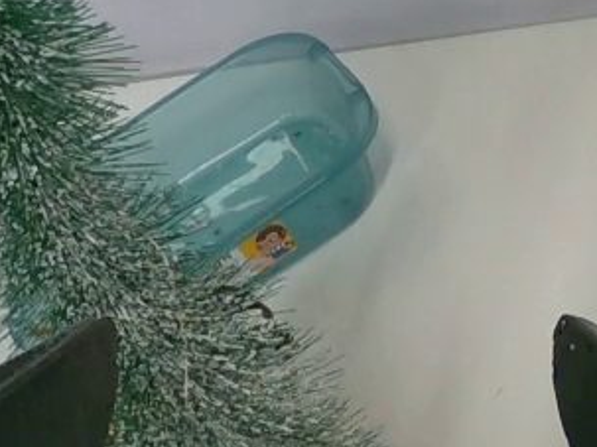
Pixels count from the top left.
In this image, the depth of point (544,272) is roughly 552 millimetres.
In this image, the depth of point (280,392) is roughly 316 millimetres.
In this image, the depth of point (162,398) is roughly 281 millimetres.
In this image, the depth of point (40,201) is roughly 221 millimetres.
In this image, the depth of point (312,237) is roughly 658 millimetres.
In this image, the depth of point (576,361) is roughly 132 millimetres.
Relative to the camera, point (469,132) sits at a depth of 679 millimetres.
